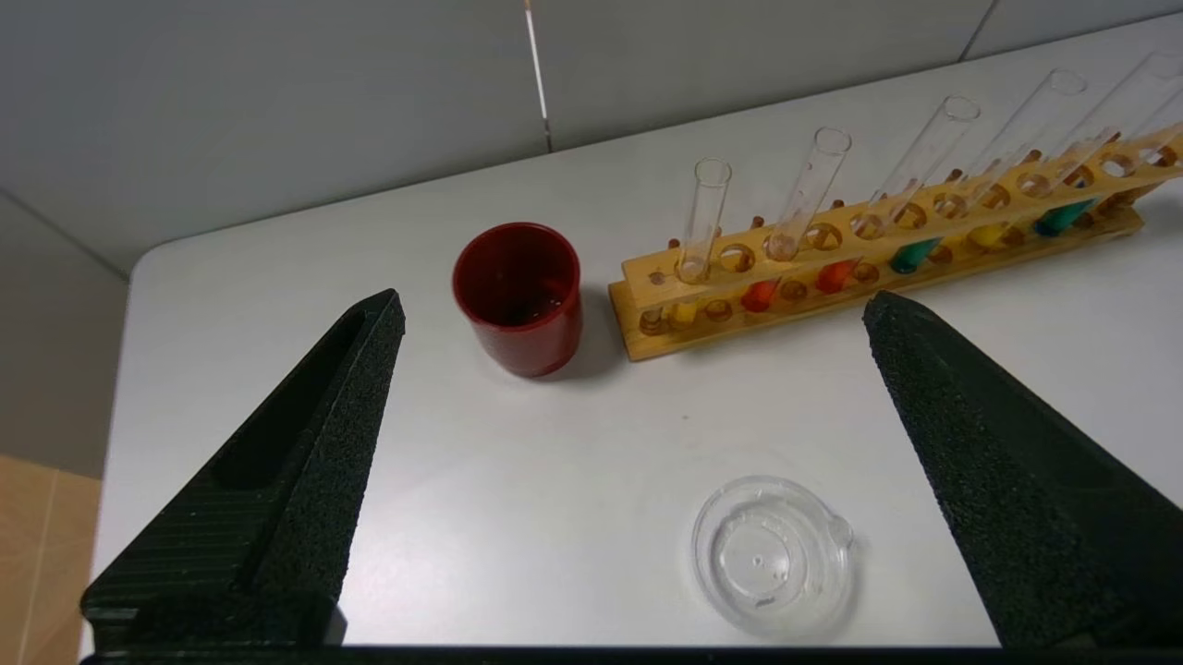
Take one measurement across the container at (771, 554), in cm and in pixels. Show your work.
Actual size ≈ 10.1 cm
Edges: (693, 559), (854, 559)
Size in pixels = 854 - 693 = 161 px
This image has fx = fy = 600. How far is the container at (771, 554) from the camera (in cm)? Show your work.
Depth = focal length · actual size / size in pixels = 600 · 10.1 / 161 = 37.6 cm
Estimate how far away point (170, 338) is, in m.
0.479
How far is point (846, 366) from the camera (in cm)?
43.0
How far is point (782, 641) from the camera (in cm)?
35.6
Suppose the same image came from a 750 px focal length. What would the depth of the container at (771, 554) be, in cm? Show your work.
Depth = focal length · actual size / size in pixels = 750 · 10.1 / 161 = 47.0 cm
